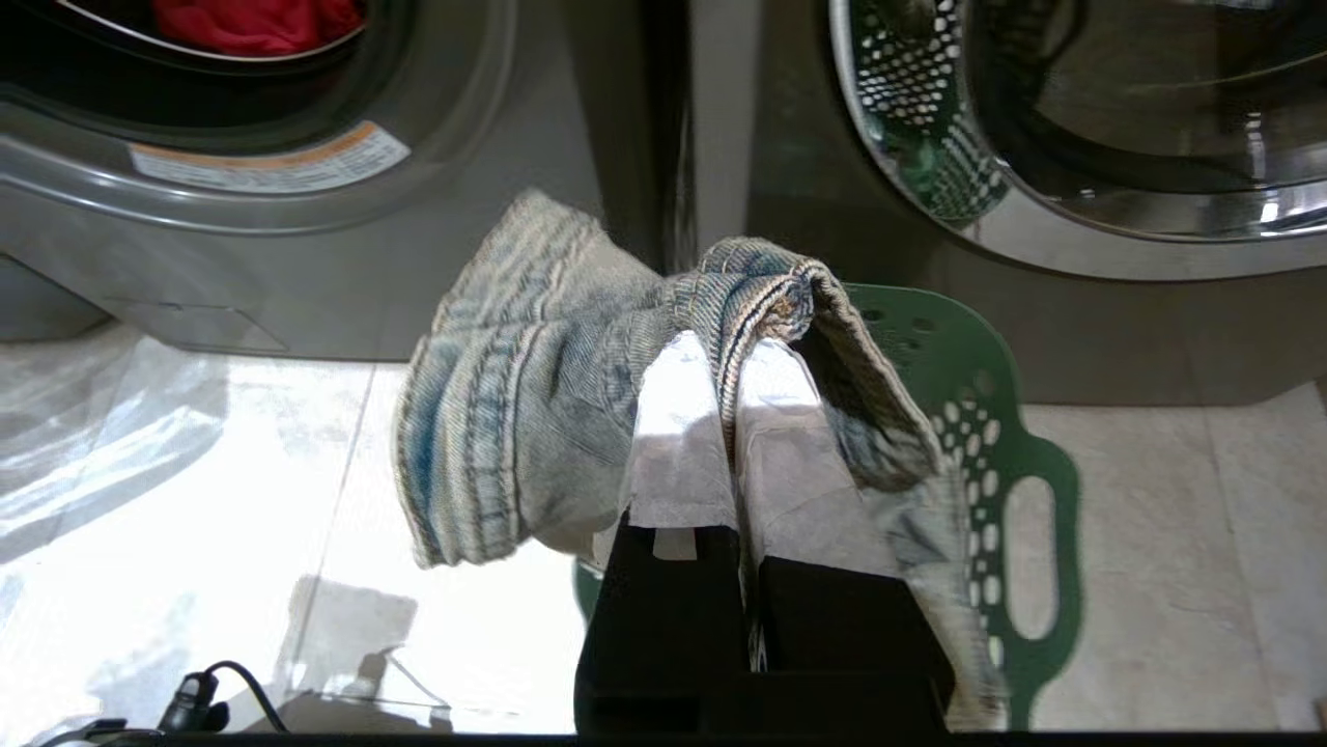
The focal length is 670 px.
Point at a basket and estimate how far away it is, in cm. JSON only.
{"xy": [947, 351], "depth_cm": 51.9}
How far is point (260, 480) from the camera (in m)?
0.782
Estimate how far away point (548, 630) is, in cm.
70.3
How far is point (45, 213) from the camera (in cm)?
56.9
